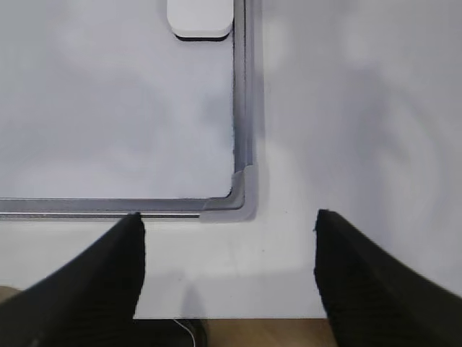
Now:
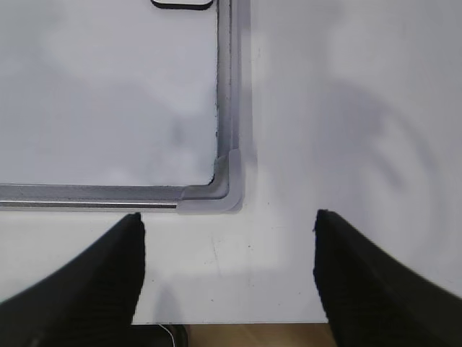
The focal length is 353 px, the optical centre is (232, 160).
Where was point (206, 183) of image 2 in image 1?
[225, 196]
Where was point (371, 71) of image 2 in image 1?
[372, 92]
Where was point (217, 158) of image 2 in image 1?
[234, 173]
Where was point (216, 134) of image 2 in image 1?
[232, 151]
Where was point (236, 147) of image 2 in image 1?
[251, 163]
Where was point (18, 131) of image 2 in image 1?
[64, 152]
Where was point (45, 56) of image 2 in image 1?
[85, 86]
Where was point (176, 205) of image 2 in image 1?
[199, 215]
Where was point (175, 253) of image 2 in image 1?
[199, 256]
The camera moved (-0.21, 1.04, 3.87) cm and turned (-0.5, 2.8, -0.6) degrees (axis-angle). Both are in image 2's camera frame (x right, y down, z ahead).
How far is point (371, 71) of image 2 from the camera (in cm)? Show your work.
Same point in image 1: (372, 92)
Lens distortion: small
Corrected for the turn = (372, 92) rotated by (0.5, -2.8, 0.6) degrees = (353, 91)
Disparity in y = 91 − 71 = 20 px
Pixels from centre = 91 − 160 = -69 px
Depth = (focal length × move down − pixels from centre × move ahead) / disparity = (353 × 1.04 − (-69) × 3.87) / 20 = (367.12 − (-267.03)) / 20 = 634.15 / 20 = 31.7 cm
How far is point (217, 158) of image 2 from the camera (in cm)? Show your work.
Same point in image 1: (234, 173)
Lens distortion: small
Corrected for the turn = (234, 173) rotated by (0.5, -2.8, 0.6) degrees = (217, 170)
Disparity in y = 170 − 158 = 12 px
Pixels from centre = 170 − 160 = 10 px
Depth = (focal length × move down − pixels from centre × move ahead) / disparity = (353 × 1.04 − 10 × 3.87) / 12 = (367.12 − 38.7) / 12 = 328.42 / 12 = 27.4 cm
